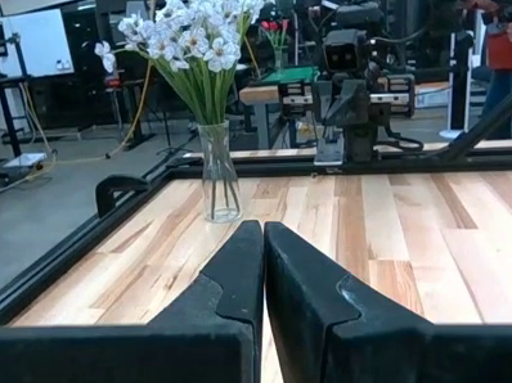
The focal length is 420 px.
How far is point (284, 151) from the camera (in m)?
0.905
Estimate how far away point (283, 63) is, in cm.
271.9
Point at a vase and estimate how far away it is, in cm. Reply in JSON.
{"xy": [220, 179], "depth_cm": 61.7}
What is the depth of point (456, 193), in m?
0.611
